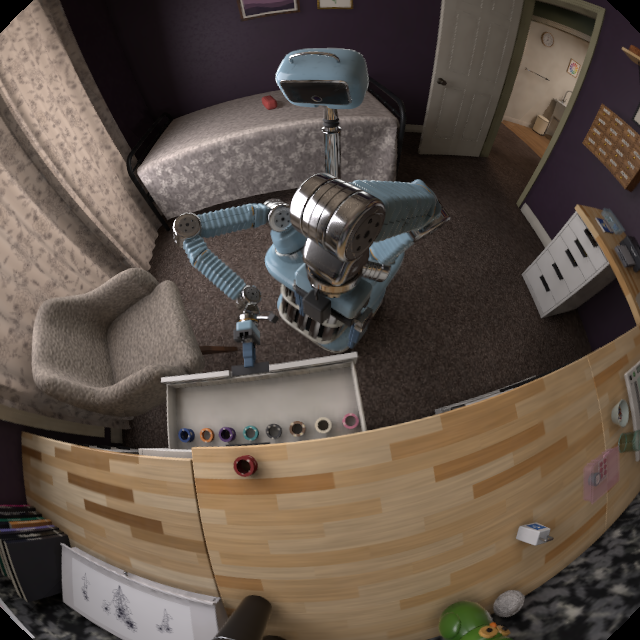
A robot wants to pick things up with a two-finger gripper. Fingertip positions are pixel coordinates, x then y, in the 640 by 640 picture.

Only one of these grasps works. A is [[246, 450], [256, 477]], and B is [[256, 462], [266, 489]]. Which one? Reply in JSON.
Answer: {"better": "A", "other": "finger_hits_object"}

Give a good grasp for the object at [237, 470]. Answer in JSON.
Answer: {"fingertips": [[241, 451], [253, 478]]}

